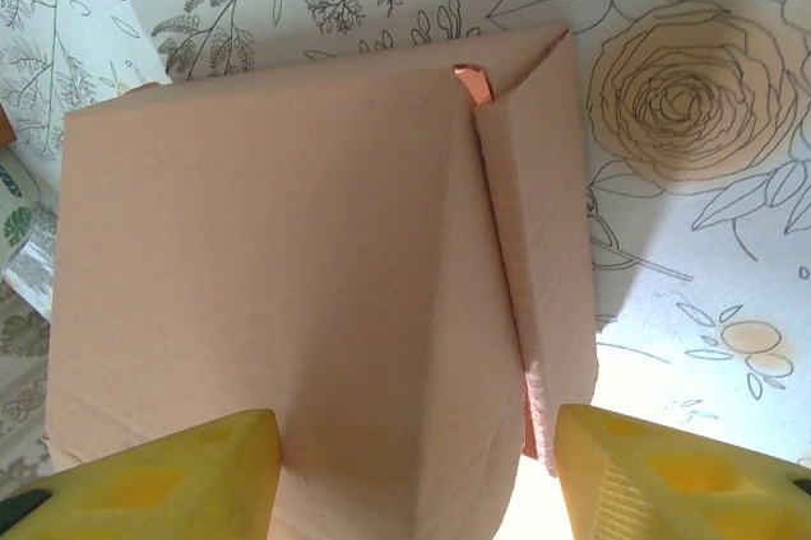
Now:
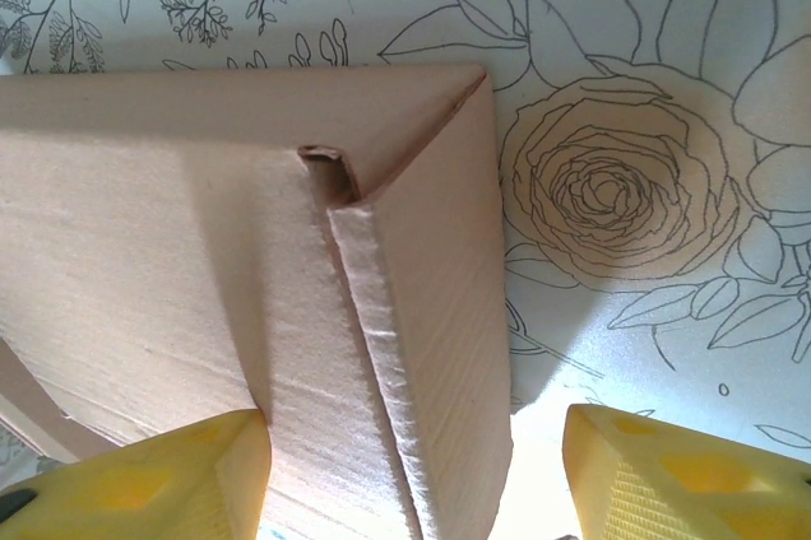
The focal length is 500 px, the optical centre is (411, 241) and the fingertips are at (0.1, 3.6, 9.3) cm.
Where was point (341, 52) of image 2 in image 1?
[455, 20]
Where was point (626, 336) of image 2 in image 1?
[709, 235]
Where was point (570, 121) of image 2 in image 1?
[647, 46]
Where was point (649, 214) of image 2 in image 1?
[720, 115]
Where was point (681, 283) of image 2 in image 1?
[754, 174]
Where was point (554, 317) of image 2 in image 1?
[642, 227]
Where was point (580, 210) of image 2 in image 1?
[660, 122]
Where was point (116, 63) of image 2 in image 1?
[265, 60]
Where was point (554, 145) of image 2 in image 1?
[634, 69]
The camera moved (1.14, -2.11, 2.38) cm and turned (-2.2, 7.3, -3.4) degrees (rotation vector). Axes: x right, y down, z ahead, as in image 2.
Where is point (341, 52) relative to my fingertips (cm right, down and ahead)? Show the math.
Match in image 1: (455, 20)
Lens distortion: small
With the camera's turn undone = (455, 20) rotated by (2.2, -7.3, 3.4) degrees = (405, -1)
Parallax in x = 405 − 341 = 64 px
Pixels from centre = 405 − 411 = -6 px
Depth = (focal length × move right − pixels from centre × move ahead) / parallax = (500 × 1.14 − (-6) × 2.38) / 64 = (570 − (-14.28)) / 64 = 584.28 / 64 = 9.1 cm
Right of the camera = (x − centre x) × depth / focal length = (341 − 411) × 9.1 / 500 = -1.3 cm
Down from the camera = (y − centre y) × depth / focal length = (52 − 241) × 9.1 / 500 = -3.4 cm
From the fingertips = (right, down, depth) − fingertips = (-1.3, -3.4, 9.1) − (0.1, 3.6, 9.3) = (-1.4, -7.0, -0.2) cm
If I closed now, would that point be between the fingertips? no
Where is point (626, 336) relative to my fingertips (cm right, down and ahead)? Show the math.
Match in image 1: (709, 235)
Lens distortion: small
With the camera's turn undone = (709, 235) rotated by (2.2, -7.3, 3.4) degrees = (629, 232)
Parallax in y = 232 − 336 = -104 px
Pixels from centre = 232 − 241 = -9 px
Depth = (focal length × move down − pixels from centre × move ahead) / parallax = (500 × (-2.11) − (-9) × 2.38) / (-104) = (-1055 − (-21.42)) / (-104) = -1033.58 / (-104) = 9.9 cm
Right of the camera = (x − centre x) × depth / focal length = (626 − 411) × 9.9 / 500 = 4.3 cm
Down from the camera = (y − centre y) × depth / focal length = (336 − 241) × 9.9 / 500 = 1.9 cm
From the fingertips = (right, down, depth) − fingertips = (4.3, 1.9, 9.9) − (0.1, 3.6, 9.3) = (4.2, -1.7, 0.6) cm
If I closed now, would that point be between the fingertips? maybe
